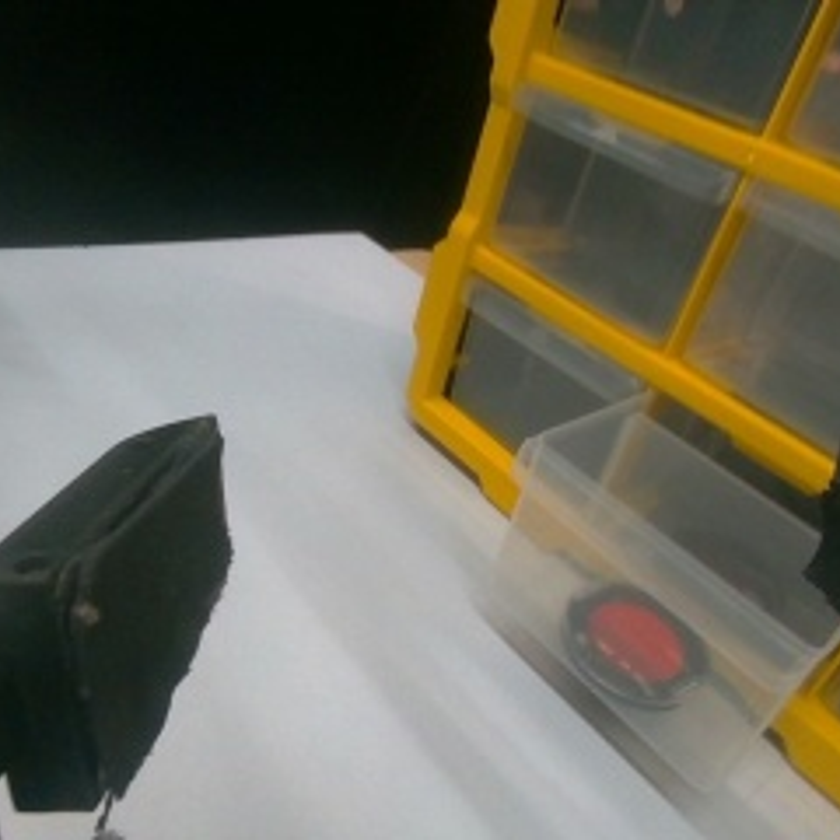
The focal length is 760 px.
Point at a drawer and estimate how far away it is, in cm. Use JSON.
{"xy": [659, 579], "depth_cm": 24.4}
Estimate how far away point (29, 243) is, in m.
0.53
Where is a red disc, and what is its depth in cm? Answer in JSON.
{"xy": [628, 642], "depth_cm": 26.7}
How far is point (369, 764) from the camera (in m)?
0.27
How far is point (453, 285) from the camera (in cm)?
40.3
